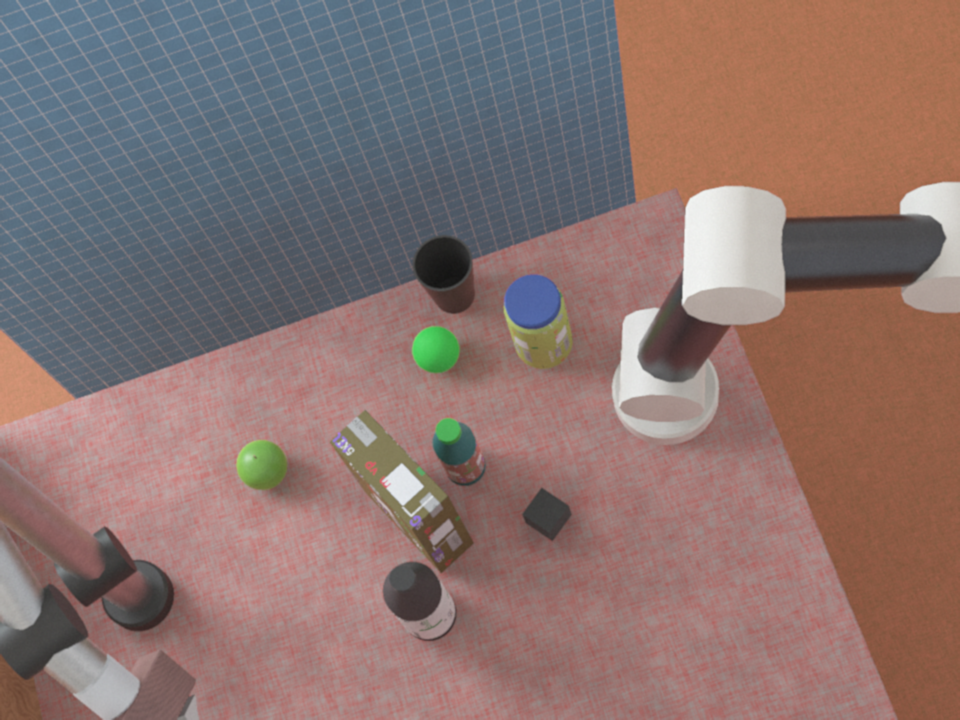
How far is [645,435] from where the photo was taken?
6.989 feet

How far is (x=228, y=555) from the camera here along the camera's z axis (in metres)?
2.18

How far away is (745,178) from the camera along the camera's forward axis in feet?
10.12

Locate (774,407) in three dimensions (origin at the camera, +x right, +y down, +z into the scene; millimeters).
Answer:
(514, 83, 2920)

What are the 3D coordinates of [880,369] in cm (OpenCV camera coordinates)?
(69.9, 1.7, 291.8)

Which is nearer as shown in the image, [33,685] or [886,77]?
[33,685]

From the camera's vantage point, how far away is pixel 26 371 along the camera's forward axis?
3.14 metres

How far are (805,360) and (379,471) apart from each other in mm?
1207

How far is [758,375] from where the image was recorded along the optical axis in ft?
9.66

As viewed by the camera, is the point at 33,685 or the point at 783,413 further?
the point at 783,413

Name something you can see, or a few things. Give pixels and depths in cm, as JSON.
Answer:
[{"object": "block", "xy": [547, 514], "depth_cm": 209.7}, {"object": "bottle", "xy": [458, 452], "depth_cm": 206.1}]

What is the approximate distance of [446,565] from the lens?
212.3 cm

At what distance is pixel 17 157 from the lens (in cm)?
222.0

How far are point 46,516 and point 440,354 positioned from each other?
57.4 cm

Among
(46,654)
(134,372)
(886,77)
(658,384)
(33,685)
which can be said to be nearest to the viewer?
(46,654)

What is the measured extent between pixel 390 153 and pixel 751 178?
0.85m

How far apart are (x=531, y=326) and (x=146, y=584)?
0.59 meters

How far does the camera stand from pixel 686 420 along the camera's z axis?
2124 mm
